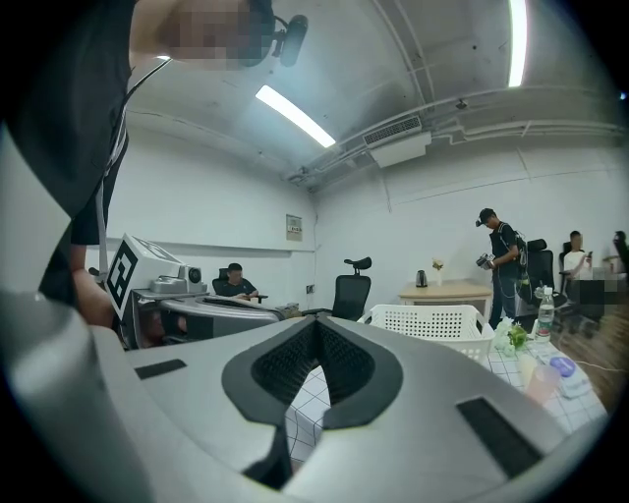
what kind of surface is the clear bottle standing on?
white tiled-pattern tabletop
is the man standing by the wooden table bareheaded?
no, he's wearing a cap
I need to know which of the wall sign at pixel (295, 227) and point (206, 176) is farther from the camera.
wall sign at pixel (295, 227)
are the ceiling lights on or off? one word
on
Camera-wise, point (398, 267) or point (199, 253), which is closer?
point (199, 253)
